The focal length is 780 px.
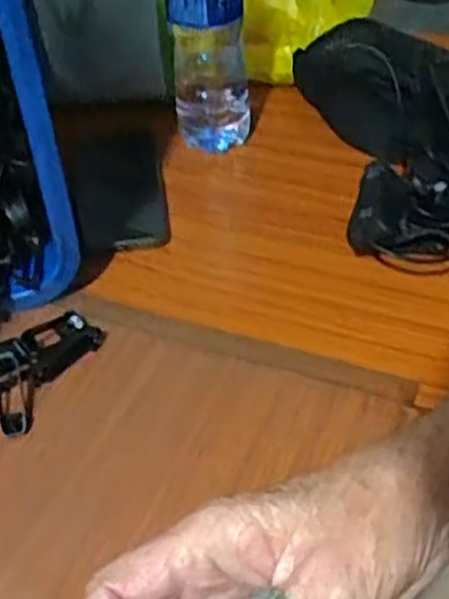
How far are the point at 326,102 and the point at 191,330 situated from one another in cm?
31.0

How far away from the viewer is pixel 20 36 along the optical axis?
0.43 m

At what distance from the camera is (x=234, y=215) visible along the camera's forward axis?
2.100ft

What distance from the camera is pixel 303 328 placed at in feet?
1.79

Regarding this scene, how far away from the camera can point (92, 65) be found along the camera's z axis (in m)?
0.75

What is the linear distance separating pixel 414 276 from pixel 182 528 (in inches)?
14.75

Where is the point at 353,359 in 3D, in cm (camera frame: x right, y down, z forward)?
(8.6, 4.0, 52.1)

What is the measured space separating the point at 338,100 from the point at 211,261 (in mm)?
232

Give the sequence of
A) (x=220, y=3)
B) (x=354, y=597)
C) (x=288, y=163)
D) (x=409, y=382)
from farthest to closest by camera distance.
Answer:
1. (x=288, y=163)
2. (x=220, y=3)
3. (x=409, y=382)
4. (x=354, y=597)

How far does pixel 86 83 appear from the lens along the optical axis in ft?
2.51

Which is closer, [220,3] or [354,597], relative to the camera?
[354,597]

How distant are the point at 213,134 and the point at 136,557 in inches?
20.13

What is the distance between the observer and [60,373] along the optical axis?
520 mm

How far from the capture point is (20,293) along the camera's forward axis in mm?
554

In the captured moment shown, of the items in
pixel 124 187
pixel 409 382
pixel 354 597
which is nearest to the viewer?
pixel 354 597

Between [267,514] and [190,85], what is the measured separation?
0.49 m

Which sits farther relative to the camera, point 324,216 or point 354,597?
point 324,216

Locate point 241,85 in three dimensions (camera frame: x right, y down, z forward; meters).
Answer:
(0.015, -0.185, 0.676)

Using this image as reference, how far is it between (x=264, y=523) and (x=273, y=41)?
0.64m

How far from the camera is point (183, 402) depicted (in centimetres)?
50.7

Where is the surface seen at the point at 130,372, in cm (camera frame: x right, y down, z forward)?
(-6.3, 4.9, 52.3)

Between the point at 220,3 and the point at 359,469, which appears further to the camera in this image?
the point at 220,3

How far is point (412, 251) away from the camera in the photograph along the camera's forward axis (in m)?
0.60
